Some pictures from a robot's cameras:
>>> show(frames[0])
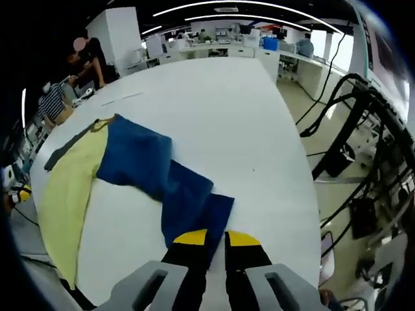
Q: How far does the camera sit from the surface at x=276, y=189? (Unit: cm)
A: 15.7 cm
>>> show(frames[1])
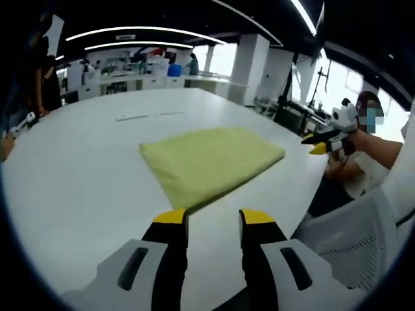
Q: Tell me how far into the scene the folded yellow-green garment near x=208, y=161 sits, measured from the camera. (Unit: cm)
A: 30.8 cm
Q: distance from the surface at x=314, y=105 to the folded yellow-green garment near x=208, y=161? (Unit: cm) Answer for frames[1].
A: 180.8 cm
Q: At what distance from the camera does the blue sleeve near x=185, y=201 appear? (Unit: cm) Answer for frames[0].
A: 15.6 cm
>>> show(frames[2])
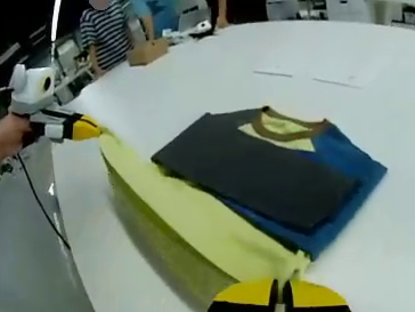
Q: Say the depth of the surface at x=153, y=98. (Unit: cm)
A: 70.7 cm
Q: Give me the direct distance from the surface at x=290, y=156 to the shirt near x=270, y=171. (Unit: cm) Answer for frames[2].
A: 3.7 cm
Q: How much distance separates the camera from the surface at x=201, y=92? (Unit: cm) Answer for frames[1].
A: 104.4 cm
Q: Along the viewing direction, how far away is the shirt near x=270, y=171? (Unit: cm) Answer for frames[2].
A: 30.0 cm
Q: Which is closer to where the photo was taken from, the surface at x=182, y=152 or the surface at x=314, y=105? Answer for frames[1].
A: the surface at x=182, y=152
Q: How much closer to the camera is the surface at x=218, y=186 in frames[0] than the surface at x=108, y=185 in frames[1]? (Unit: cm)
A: 2.8 cm
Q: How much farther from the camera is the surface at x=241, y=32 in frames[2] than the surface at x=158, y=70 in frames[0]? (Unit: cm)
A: 44.7 cm
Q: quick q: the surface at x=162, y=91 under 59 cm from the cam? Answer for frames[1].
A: no
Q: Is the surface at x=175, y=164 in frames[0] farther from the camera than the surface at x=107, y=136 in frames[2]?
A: no
